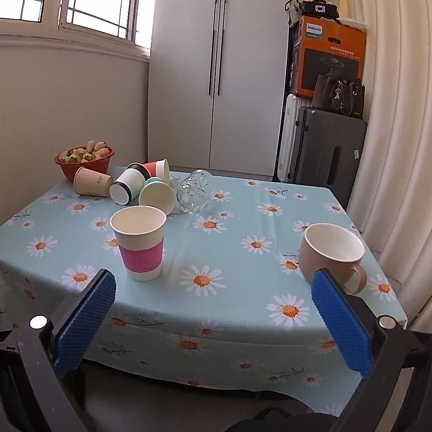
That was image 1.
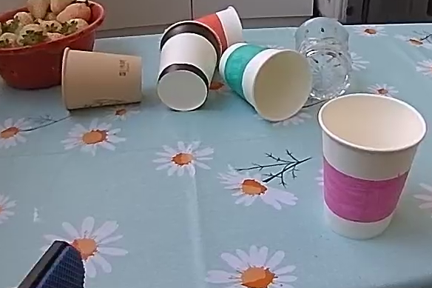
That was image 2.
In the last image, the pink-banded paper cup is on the right.
